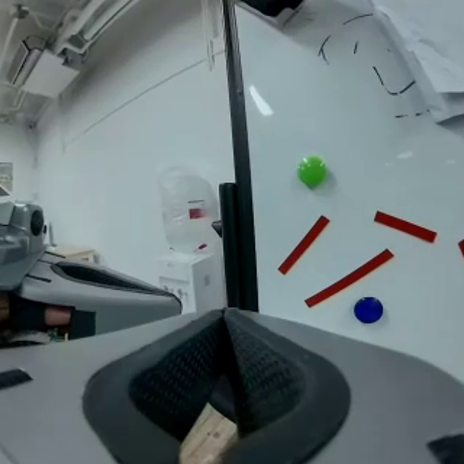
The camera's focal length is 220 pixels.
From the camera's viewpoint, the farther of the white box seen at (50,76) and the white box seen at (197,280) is the white box seen at (50,76).
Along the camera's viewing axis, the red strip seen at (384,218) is 19 cm out.
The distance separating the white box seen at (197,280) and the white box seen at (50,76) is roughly 318 cm.
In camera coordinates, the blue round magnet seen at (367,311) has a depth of 18 cm.
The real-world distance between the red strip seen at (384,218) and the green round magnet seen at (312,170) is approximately 9 cm.
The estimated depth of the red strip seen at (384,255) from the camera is 18 cm.
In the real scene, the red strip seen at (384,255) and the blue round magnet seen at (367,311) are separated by 6 cm, point to point.
